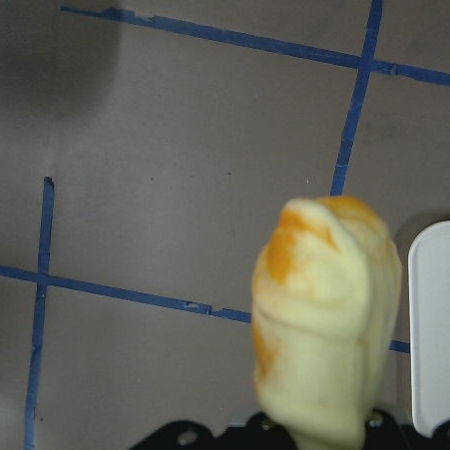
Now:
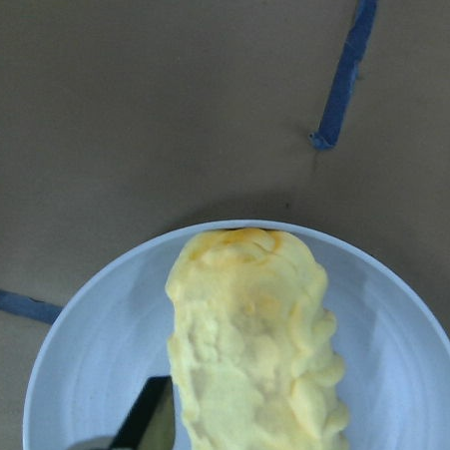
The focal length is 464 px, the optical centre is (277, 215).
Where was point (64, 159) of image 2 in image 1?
out of view
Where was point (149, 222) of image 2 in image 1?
out of view
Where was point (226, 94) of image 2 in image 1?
out of view
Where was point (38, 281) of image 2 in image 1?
out of view
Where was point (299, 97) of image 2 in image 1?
out of view
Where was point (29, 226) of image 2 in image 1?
out of view
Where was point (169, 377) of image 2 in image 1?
on the gripper
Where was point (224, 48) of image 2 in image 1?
out of view
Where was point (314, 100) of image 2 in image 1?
out of view
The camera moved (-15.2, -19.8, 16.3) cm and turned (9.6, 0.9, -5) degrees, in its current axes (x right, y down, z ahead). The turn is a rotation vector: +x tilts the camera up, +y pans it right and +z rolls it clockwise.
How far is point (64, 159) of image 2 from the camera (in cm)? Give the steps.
Match in image 1: out of view, so can't triangulate
Estimated depth ≈ 22.8 cm
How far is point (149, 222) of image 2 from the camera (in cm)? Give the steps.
Match in image 1: out of view, so can't triangulate
Estimated depth ≈ 22.9 cm
